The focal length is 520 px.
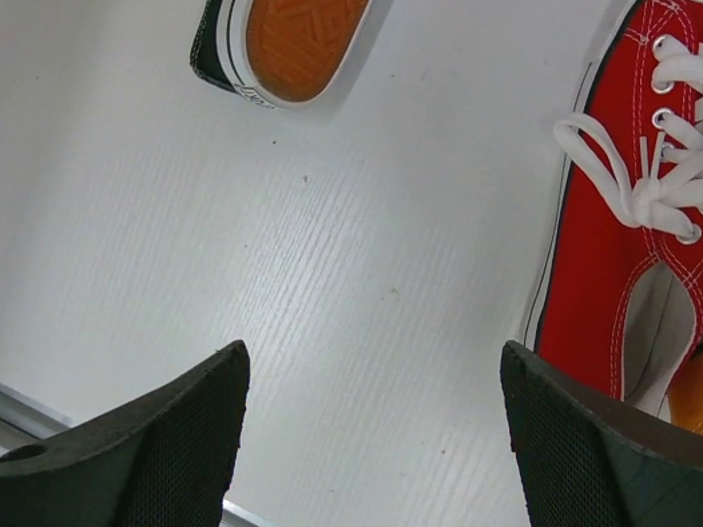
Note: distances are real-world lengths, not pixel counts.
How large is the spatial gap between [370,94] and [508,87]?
2.99 inches

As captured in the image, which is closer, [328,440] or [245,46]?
[245,46]

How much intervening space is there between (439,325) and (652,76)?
0.16 metres

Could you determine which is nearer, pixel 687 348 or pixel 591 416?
pixel 591 416

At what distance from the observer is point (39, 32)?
0.34m

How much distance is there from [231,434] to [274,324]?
0.18 metres

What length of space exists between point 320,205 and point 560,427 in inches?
8.99

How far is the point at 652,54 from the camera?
0.24 metres

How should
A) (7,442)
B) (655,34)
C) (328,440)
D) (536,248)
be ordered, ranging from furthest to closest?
(7,442), (328,440), (536,248), (655,34)

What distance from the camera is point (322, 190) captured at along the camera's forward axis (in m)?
0.31

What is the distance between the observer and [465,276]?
0.29 metres

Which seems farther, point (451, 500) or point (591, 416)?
point (451, 500)

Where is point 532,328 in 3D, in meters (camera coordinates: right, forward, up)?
(0.101, 0.285, -0.036)

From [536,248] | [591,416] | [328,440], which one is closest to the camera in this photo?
[591,416]

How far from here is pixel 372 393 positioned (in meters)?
0.31

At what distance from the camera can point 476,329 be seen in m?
0.29

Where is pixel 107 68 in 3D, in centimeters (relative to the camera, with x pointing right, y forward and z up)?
(-14.9, 33.0, 11.9)

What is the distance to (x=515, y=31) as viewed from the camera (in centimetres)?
28.0

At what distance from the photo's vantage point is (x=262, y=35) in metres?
0.25

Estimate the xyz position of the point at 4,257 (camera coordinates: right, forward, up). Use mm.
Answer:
(-228, 352, 4)

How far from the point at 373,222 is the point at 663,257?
14.9 cm

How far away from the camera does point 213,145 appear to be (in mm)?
318
